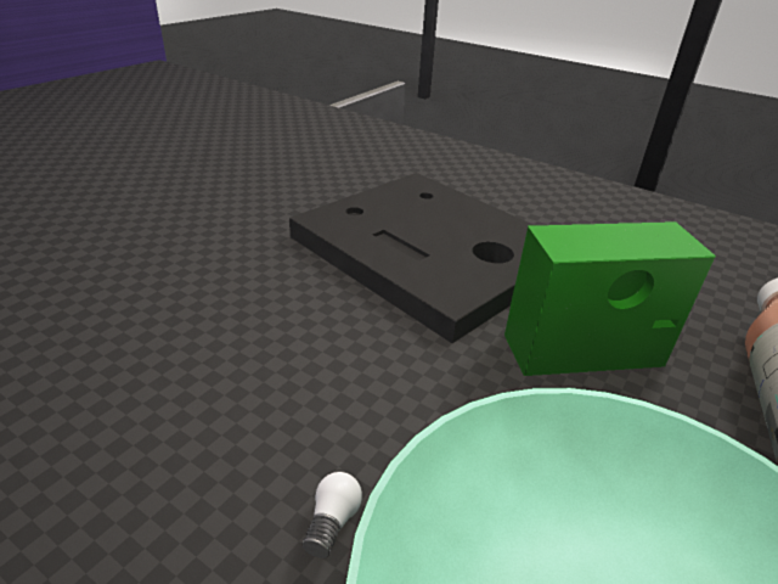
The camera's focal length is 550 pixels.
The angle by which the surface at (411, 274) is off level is 0 degrees.
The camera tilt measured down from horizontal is 35 degrees.
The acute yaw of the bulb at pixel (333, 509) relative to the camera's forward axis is 15 degrees.
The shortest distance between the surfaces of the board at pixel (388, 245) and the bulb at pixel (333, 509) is 0.118 m.
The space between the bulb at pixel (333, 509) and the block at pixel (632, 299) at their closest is 0.121 m.
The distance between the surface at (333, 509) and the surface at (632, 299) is 0.189 m.
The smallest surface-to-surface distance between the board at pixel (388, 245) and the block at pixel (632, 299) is 0.016 m.
